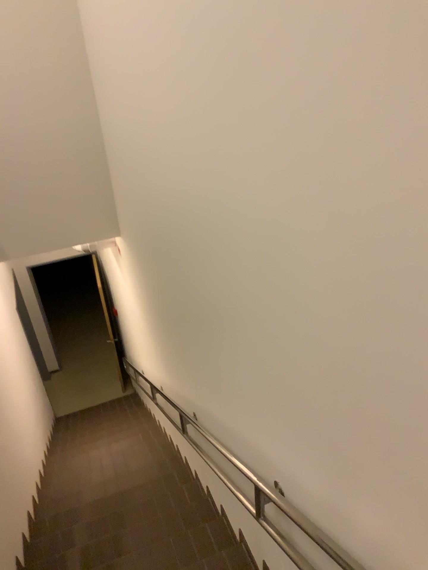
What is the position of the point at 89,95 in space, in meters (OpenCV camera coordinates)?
(-0.88, -1.30, 3.37)

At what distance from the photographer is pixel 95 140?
3555 mm

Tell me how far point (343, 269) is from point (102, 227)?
3231 mm

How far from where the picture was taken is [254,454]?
181 cm

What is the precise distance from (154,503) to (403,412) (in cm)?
277

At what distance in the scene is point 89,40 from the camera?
289 centimetres

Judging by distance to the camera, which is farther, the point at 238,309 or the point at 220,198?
the point at 238,309

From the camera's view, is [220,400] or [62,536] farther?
[62,536]

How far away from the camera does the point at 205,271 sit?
6.04ft

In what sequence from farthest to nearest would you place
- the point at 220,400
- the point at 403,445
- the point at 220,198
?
1. the point at 220,400
2. the point at 220,198
3. the point at 403,445

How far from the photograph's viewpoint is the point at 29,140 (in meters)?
3.37

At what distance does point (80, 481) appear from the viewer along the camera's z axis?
12.8 ft

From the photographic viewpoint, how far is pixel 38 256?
12.8 ft

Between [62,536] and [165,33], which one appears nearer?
[165,33]

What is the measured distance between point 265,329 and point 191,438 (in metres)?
1.88

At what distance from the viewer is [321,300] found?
1.02 meters

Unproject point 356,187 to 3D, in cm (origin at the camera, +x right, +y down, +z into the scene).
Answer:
(24, -15, 80)

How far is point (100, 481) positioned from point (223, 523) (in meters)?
1.43

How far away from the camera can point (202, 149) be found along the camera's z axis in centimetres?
150

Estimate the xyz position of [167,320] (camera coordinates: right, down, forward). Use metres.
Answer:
(-0.28, 0.25, 2.86)

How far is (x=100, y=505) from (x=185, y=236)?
2.34 m

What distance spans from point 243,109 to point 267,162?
0.16 meters

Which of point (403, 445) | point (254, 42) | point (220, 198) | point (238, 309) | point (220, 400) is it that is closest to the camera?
point (403, 445)
